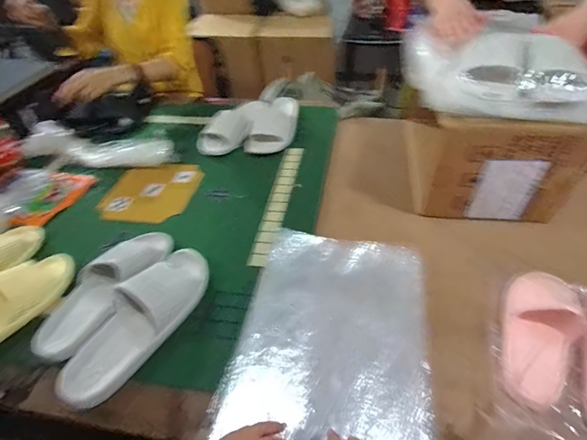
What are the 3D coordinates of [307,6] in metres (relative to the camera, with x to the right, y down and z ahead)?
(0.088, -1.255, 1.964)

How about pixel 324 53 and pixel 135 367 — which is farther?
pixel 324 53

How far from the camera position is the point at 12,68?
106.2 cm

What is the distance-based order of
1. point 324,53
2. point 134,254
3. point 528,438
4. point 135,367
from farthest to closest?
point 324,53 → point 134,254 → point 135,367 → point 528,438

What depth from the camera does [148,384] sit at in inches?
21.55

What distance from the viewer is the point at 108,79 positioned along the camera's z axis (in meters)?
0.944

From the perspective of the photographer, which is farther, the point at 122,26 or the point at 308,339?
the point at 122,26

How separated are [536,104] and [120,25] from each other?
49.73 inches

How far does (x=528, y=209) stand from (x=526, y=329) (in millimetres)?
264

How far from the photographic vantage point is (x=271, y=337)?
56.4 cm

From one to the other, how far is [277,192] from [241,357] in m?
0.395

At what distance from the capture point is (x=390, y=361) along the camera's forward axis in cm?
52.7

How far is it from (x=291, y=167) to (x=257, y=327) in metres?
0.433

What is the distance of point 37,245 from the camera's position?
29.01 inches

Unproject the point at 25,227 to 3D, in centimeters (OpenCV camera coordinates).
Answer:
(-55.3, 1.4, 75.7)

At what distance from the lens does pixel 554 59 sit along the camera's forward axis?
0.567 metres

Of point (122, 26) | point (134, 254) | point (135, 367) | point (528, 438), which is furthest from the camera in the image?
point (122, 26)

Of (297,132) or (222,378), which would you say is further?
(297,132)

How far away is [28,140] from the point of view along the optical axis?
0.920 m

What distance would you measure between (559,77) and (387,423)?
0.597 m

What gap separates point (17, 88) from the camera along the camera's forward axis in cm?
103.8

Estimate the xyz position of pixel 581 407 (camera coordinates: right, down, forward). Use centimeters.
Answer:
(41.1, 26.8, 44.1)

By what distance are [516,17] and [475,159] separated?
525mm
